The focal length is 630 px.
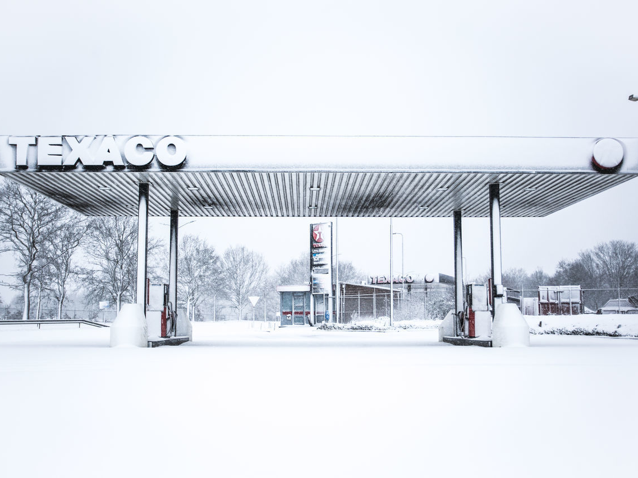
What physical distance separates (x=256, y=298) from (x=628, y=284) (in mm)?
46223

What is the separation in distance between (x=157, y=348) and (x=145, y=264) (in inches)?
96.0

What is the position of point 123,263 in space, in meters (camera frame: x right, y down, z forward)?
(-15.81, 1.99, 51.30)

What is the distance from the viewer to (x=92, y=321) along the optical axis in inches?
1981

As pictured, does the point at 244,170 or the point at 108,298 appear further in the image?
the point at 108,298

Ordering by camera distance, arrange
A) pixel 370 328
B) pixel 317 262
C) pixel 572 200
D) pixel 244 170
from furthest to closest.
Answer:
1. pixel 317 262
2. pixel 370 328
3. pixel 572 200
4. pixel 244 170

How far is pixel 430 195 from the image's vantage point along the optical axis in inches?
804

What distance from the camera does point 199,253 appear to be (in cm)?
6848

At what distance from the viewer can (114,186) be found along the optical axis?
61.3ft

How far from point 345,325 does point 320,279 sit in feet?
22.8

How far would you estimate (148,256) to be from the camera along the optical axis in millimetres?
54702

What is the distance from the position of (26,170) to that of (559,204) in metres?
17.1

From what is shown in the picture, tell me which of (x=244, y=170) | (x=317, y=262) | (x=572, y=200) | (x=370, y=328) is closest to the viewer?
(x=244, y=170)

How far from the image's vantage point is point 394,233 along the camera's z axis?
53637mm

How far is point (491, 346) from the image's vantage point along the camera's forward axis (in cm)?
1856

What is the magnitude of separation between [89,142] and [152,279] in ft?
128

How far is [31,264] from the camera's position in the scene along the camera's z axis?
144 feet

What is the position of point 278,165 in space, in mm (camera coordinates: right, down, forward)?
(-1065, -1926, 16503)

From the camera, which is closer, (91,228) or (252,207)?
(252,207)

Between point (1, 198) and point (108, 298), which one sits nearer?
point (1, 198)

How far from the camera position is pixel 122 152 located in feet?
53.3

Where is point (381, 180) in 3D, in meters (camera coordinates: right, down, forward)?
(1.77, -1.66, 18.04)

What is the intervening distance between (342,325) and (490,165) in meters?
26.2
